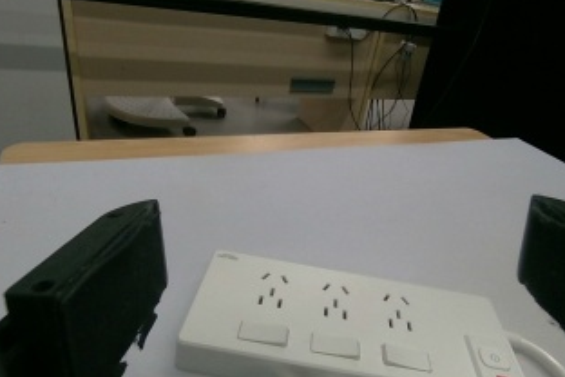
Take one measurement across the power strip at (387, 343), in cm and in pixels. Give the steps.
Actual size ≈ 20.8 cm
Opposite edges: (193, 308), (519, 367)
Apparent size = √((519 - 193)² + (367 - 308)²) = 331 px
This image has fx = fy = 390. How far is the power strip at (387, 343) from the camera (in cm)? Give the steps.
Distance from the camera = focal length × actual size / apparent size = 390 × 20.8 / 331 = 24.5 cm
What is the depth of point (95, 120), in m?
1.802
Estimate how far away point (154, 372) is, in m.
0.231
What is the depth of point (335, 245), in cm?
36.5
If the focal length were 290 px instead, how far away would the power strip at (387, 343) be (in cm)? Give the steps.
Distance from the camera = focal length × actual size / apparent size = 290 × 20.8 / 331 = 18.2 cm
